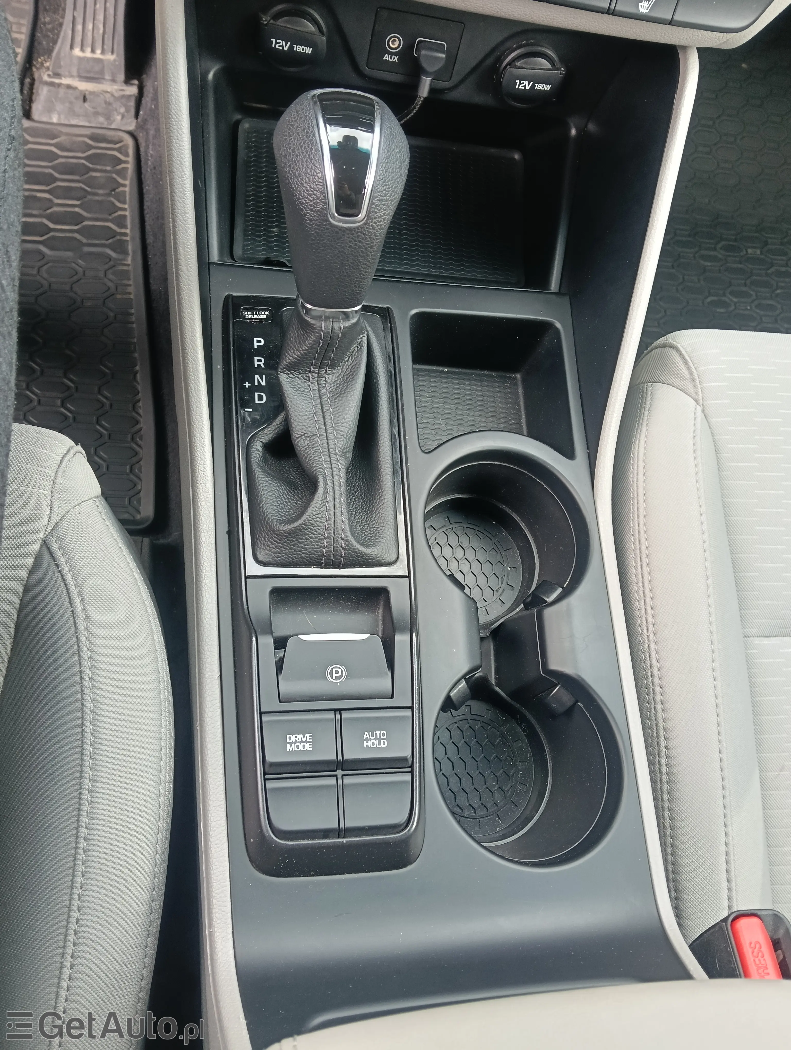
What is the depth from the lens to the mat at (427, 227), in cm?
48.2
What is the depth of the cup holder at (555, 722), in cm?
41.6
